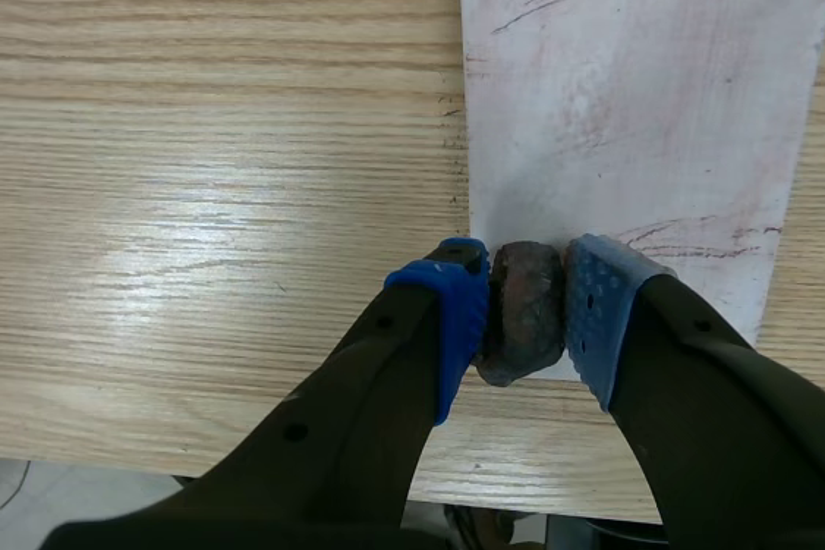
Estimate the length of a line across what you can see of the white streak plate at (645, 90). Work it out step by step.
Actual size ≈ 5.9 cm
Opposite edges: (463, 46), (807, 120)
Size in pixels = √((807 - 463)² + (120 - 46)²) = 352 px
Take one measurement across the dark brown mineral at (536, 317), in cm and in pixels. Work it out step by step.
Actual size ≈ 1.7 cm
Opposite edges: (491, 309), (563, 323)
Size in pixels = √((563 - 491)² + (323 - 309)²) = 73 px
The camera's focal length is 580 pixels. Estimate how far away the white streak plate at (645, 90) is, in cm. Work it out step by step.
Depth = focal length · actual size / size in pixels = 580 · 5.9 / 352 = 9.7 cm
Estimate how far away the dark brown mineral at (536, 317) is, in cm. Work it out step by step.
Depth = focal length · actual size / size in pixels = 580 · 1.7 / 73 = 13.5 cm
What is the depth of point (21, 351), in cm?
16.4
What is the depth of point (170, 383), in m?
0.163
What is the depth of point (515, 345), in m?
0.130
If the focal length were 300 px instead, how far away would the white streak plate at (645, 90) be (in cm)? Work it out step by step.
Depth = focal length · actual size / size in pixels = 300 · 5.9 / 352 = 5.0 cm
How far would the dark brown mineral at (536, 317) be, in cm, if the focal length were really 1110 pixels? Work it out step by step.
Depth = focal length · actual size / size in pixels = 1110 · 1.7 / 73 = 25.8 cm
